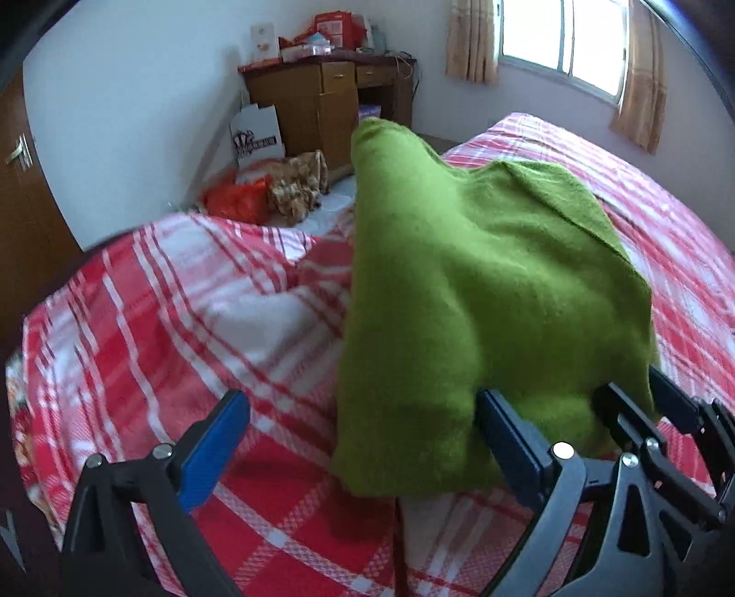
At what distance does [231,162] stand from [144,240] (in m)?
1.52

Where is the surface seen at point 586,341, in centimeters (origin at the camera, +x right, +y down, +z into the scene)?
(10.7, 1.4, 9.9)

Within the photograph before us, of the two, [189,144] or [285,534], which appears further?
[189,144]

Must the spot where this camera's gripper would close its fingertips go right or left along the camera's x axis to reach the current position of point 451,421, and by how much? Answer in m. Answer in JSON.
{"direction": "right", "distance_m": 0.032}

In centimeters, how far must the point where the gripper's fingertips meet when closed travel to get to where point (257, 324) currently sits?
5.8

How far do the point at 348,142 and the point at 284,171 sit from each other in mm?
444

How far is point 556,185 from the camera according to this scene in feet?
0.51

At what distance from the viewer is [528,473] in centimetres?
6.1

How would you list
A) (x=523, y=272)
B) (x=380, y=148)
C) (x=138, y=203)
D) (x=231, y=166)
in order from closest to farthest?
(x=523, y=272) → (x=380, y=148) → (x=138, y=203) → (x=231, y=166)

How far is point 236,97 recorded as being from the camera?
1.13 meters

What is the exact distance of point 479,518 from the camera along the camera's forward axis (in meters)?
0.09

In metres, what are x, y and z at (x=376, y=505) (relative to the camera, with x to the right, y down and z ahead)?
(0.008, 0.077, 0.093)

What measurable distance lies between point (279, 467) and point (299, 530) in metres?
0.03

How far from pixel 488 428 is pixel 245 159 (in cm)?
169.4

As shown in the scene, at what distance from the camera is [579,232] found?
0.12m

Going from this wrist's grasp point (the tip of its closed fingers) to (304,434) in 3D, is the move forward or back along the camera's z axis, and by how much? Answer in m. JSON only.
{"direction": "back", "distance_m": 0.021}

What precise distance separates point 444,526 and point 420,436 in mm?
46

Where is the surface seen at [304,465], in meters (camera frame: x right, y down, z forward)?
(-0.022, 0.062, 0.101)

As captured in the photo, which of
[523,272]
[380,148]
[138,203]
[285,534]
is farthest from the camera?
[138,203]

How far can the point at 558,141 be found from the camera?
537 mm

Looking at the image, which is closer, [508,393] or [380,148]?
[508,393]

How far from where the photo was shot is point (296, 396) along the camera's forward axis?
4.69 inches

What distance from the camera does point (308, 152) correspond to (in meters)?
1.30

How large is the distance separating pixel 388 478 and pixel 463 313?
0.07m

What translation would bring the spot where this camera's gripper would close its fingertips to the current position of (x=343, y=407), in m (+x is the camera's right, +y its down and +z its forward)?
(-0.005, 0.001, -0.028)

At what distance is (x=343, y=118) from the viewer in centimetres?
123.7

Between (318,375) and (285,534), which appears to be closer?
(285,534)
